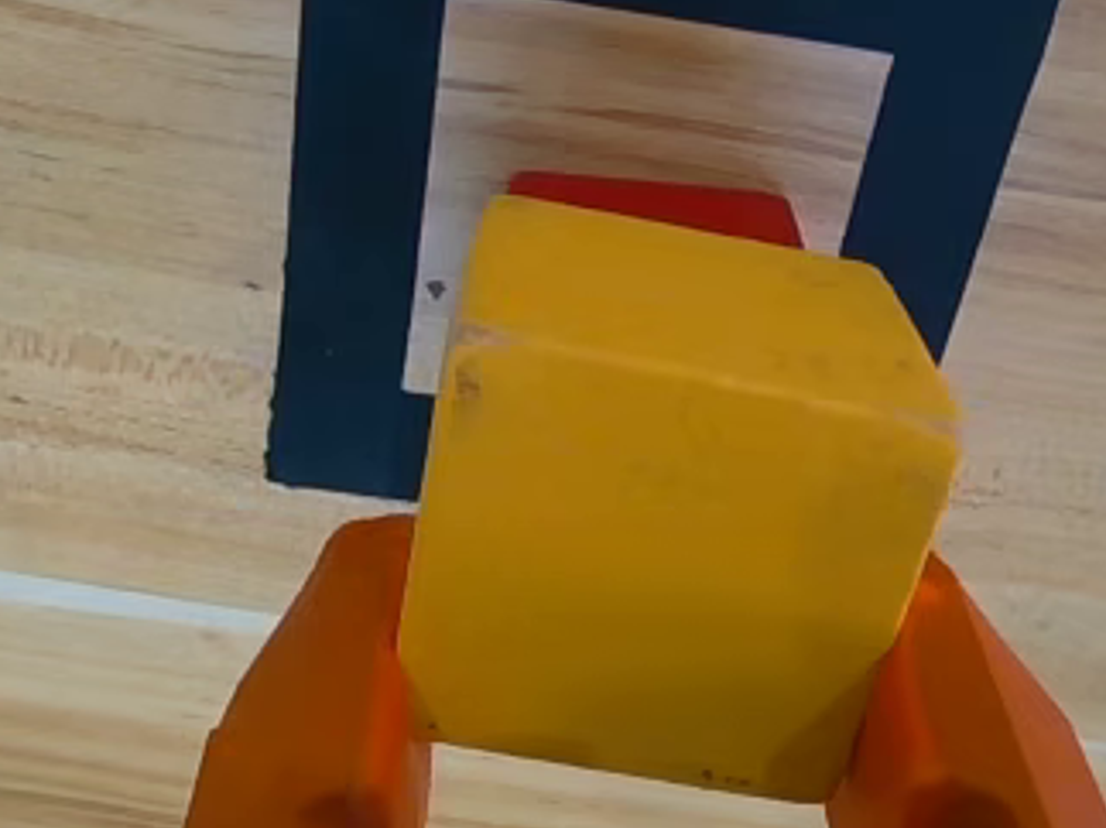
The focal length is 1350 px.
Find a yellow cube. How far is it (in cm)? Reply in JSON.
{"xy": [696, 439], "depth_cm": 10.9}
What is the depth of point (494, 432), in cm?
10.9
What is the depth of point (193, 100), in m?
0.192
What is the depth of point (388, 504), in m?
0.223
